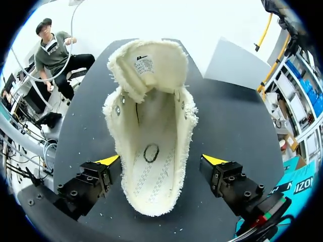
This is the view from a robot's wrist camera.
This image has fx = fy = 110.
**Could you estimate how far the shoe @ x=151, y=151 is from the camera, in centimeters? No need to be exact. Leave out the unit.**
16

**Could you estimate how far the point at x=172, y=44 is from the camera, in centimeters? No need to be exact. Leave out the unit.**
8

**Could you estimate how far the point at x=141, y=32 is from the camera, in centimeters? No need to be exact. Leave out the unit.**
98

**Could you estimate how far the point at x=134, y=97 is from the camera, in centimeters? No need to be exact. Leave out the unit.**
13

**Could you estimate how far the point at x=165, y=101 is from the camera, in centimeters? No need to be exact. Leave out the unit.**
22

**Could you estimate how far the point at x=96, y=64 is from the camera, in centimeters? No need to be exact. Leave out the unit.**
30

